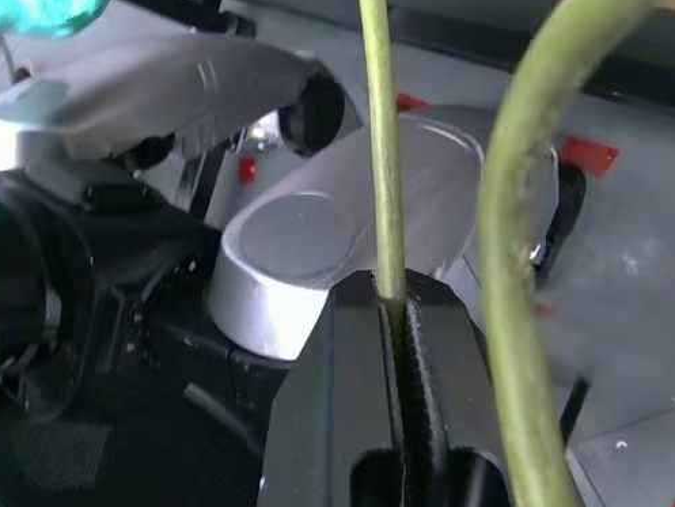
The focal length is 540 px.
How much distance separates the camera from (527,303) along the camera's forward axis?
0.057 m

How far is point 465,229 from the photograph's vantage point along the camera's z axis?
28.2 centimetres

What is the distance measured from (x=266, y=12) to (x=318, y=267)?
0.864 metres

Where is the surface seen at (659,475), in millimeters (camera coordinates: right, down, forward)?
(434, 299, 733)

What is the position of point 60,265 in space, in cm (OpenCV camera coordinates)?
(-11.9, 0.5, 22.8)

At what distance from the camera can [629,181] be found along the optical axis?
2.392 feet

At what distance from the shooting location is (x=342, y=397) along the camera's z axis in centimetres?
6.4

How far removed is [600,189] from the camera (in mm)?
743

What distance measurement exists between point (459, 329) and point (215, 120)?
37.7 centimetres

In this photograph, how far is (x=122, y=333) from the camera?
0.773ft

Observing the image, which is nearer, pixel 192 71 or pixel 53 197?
pixel 53 197

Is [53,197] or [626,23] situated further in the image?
[53,197]

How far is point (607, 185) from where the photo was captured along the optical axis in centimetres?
74.0

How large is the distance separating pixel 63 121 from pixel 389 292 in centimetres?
30.2

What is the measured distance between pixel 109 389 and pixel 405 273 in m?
0.202

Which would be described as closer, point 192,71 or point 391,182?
point 391,182

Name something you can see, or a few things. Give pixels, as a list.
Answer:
- wire (375, 113)

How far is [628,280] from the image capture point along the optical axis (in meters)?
0.739
